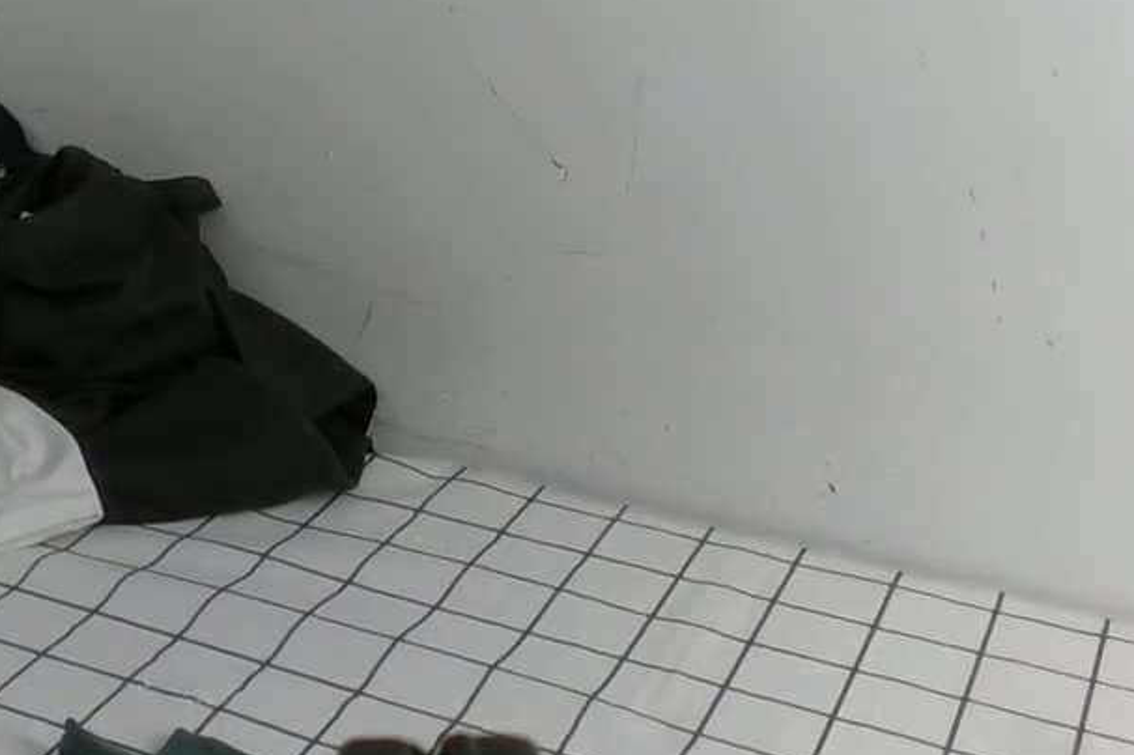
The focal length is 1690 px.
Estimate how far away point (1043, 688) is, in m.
0.76
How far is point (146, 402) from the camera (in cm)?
90.3
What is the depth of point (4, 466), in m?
0.88
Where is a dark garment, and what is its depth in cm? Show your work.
Pixel: (210, 406)
Endpoints: (10, 172), (279, 502)
Size in the image = sqrt((279 - 10)^2 + (502 - 172)^2) = 426 px
Actual size ≈ 23.9 cm
Depth = focal length * actual size / size in the image = 1690 * 23.9 / 426 = 94.8 cm
